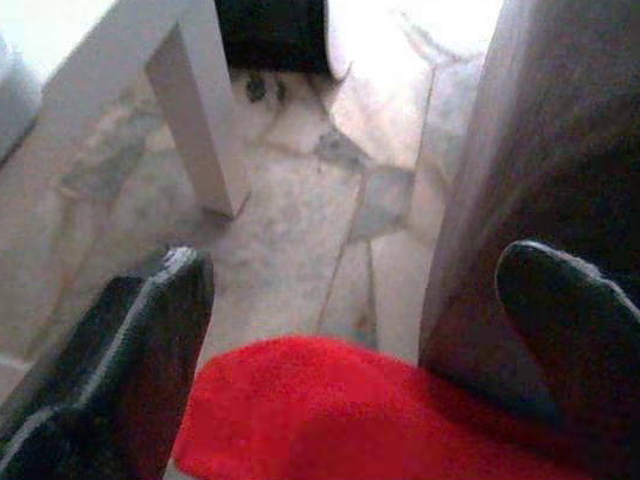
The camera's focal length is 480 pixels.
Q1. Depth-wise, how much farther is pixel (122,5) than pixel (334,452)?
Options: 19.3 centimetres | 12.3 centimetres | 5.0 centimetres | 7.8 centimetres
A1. 7.8 centimetres

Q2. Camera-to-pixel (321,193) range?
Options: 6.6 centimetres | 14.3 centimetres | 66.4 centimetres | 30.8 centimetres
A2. 66.4 centimetres

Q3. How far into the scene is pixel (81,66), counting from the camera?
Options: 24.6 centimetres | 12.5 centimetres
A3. 24.6 centimetres

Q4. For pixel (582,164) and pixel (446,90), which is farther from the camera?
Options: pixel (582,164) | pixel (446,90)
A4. pixel (446,90)

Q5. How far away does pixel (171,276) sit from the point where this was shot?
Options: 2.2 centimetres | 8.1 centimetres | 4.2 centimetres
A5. 8.1 centimetres

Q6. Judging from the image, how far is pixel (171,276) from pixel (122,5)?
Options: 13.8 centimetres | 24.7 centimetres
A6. 24.7 centimetres

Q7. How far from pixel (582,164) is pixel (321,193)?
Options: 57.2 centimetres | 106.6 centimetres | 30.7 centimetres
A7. 57.2 centimetres

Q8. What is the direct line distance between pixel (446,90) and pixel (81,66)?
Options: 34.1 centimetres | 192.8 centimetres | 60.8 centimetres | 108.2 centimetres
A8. 60.8 centimetres

